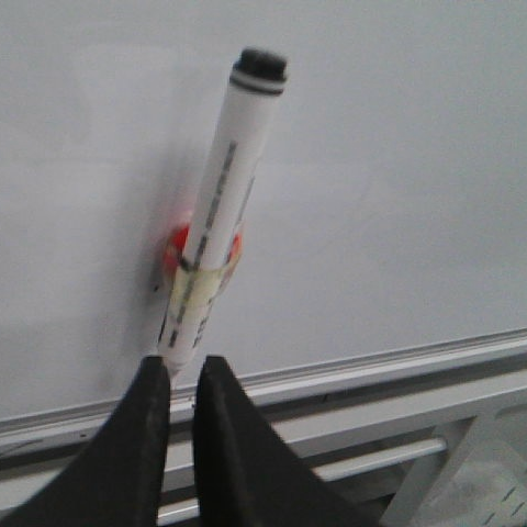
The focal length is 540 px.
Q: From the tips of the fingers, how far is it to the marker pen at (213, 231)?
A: My estimate: 62 mm.
